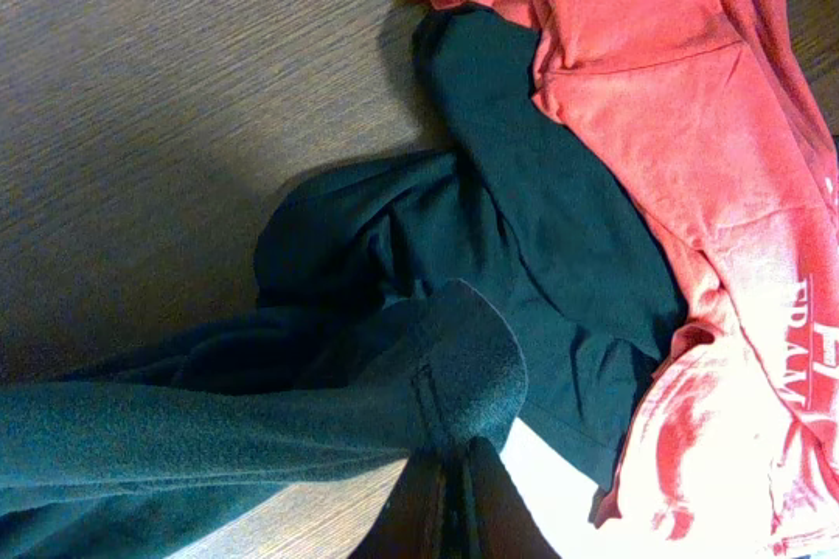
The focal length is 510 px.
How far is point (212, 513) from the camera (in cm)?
29.7
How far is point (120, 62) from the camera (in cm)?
27.7
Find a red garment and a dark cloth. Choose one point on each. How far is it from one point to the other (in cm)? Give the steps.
Red garment: at (671, 83), depth ≈ 31.5 cm
Dark cloth: at (504, 215), depth ≈ 30.7 cm
Gap in the image plane ≈ 13.6 cm
Depth gap = 31.5 − 30.7 = 0.8 cm
Straight-line distance = √(gap in the image plane² + depth gap²) = √(13.6² + 0.8²) = 13.6 cm
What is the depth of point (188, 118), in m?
0.29
